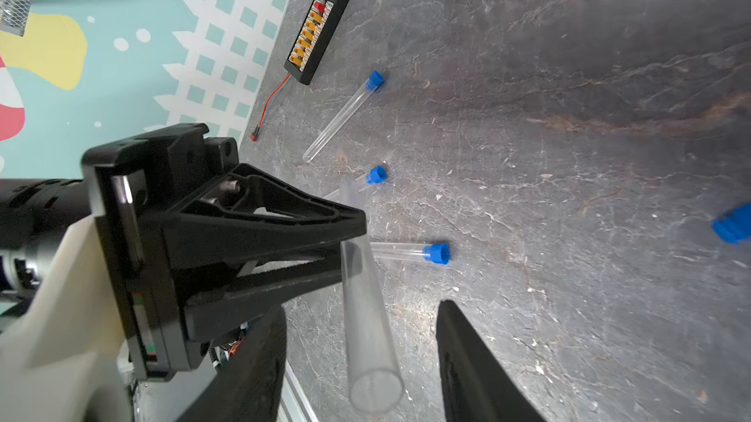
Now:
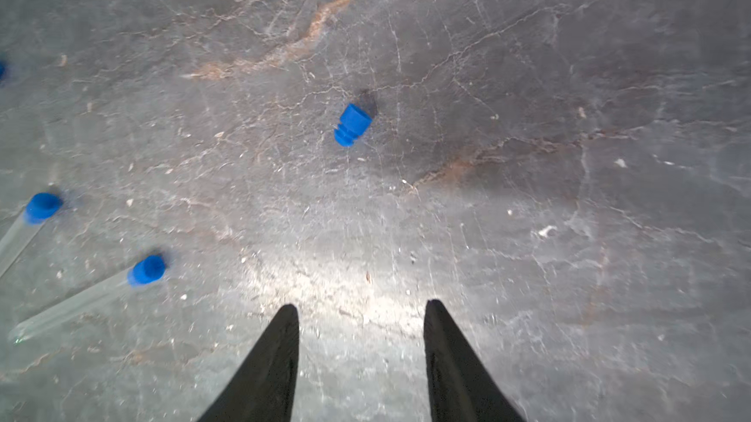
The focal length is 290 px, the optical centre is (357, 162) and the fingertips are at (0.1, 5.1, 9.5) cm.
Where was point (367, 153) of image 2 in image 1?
out of view
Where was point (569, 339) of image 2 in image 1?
out of view
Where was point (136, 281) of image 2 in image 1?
[430, 257]
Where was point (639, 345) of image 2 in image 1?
out of view
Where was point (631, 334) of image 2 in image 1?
out of view
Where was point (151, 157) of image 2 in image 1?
[470, 171]
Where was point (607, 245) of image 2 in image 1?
out of view
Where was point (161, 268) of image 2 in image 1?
[446, 257]
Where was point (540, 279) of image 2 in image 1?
out of view
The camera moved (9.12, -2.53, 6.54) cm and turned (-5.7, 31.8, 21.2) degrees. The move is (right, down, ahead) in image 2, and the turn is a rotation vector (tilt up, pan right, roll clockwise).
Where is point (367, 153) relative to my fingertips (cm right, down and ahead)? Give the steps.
Same point in image 1: out of view, so can't triangulate
Depth ~ 17.3 cm
Right of the camera = (x - centre x) * depth / focal length = (367 - 357) * 17.3 / 290 = 0.6 cm
Down from the camera = (y - centre y) * depth / focal length = (153 - 162) * 17.3 / 290 = -0.5 cm
From the fingertips = (right, down, depth) - fingertips = (0.6, -0.5, 17.3) - (0.1, 5.1, 9.5) = (0.5, -5.6, 7.8) cm
Between the fingers? no
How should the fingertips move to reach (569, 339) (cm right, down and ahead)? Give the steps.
Same point in image 1: out of view, so can't triangulate
Depth ~ 15.6 cm
Right of the camera ~ 11.4 cm
Down from the camera ~ 8.9 cm
From the fingertips = (right, down, depth) - fingertips = (11.4, 8.9, 15.6) - (0.1, 5.1, 9.5) = (11.3, 3.8, 6.1) cm
Between the fingers? no
